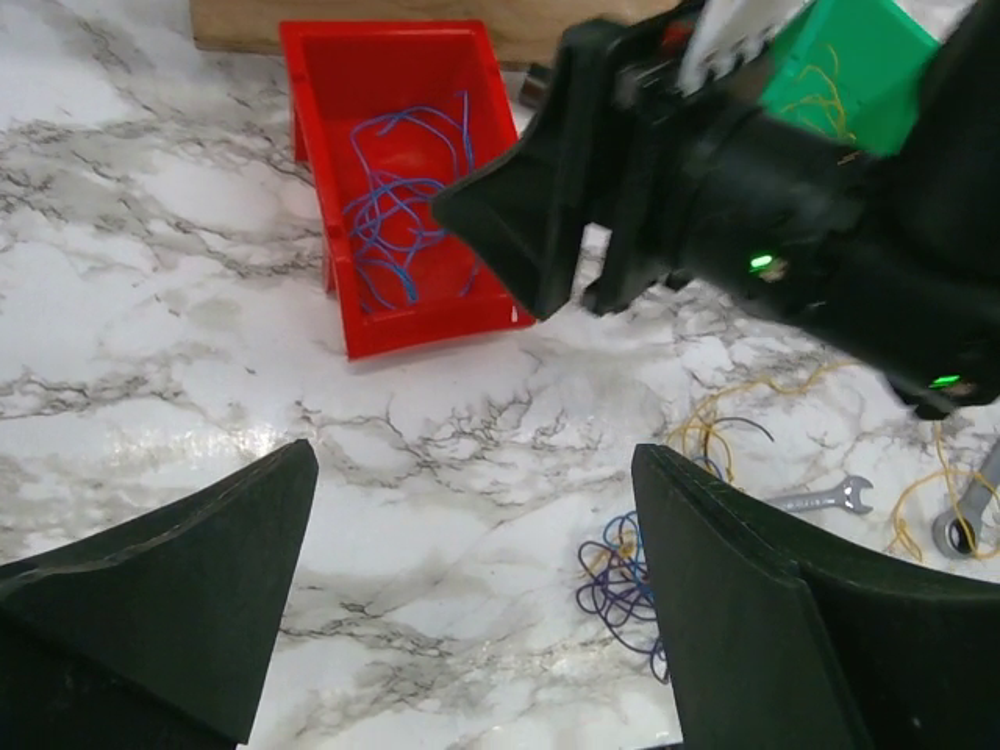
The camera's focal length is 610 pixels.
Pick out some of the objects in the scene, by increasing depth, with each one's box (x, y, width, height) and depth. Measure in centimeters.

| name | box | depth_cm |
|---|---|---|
| red plastic bin | [281, 22, 253, 337] | 36.3 |
| blue cable | [575, 511, 95, 172] | 39.8 |
| blue cable | [344, 92, 131, 217] | 40.0 |
| yellow cable | [586, 530, 52, 47] | 40.6 |
| yellow cable | [667, 361, 191, 123] | 44.5 |
| metal wrench | [766, 475, 107, 41] | 46.7 |
| yellow cable | [888, 467, 112, 95] | 48.0 |
| metal wrench | [931, 441, 69, 118] | 49.1 |

